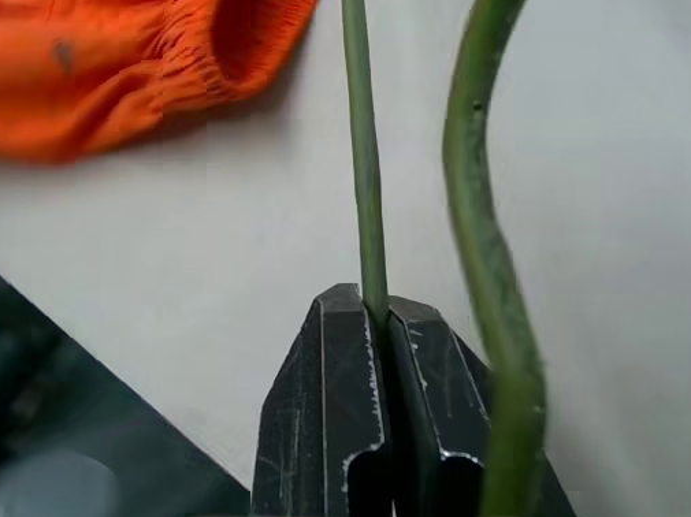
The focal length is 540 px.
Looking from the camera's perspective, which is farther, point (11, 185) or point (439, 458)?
point (11, 185)

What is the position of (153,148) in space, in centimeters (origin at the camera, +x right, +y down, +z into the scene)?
(-6.6, -3.8, 18.5)

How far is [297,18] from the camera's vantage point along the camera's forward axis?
0.596 feet

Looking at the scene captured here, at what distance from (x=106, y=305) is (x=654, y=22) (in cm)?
18.9

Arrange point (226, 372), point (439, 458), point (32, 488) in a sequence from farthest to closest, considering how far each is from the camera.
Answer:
1. point (32, 488)
2. point (226, 372)
3. point (439, 458)

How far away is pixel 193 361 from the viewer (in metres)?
0.165

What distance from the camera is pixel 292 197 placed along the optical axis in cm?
17.1

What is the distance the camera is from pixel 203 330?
6.57 inches

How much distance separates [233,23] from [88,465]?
25.0cm

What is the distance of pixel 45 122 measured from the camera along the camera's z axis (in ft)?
0.579

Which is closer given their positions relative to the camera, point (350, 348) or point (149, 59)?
point (350, 348)

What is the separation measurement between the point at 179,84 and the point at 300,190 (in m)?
0.048

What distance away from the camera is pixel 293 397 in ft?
0.217

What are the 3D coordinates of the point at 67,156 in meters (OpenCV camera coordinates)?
(-0.097, -0.036, 0.187)

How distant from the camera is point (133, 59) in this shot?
0.558 feet

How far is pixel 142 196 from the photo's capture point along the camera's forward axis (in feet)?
0.598

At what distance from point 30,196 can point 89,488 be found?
0.175 m

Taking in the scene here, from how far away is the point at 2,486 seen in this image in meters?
0.276

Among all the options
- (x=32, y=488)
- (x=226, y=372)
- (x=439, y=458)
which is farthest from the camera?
(x=32, y=488)

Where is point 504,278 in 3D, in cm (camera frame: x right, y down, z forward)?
(1.9, 0.2, 6.5)

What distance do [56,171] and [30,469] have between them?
0.186 m

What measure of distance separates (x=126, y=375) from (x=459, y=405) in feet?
0.444

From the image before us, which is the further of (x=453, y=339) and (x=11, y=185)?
(x=11, y=185)
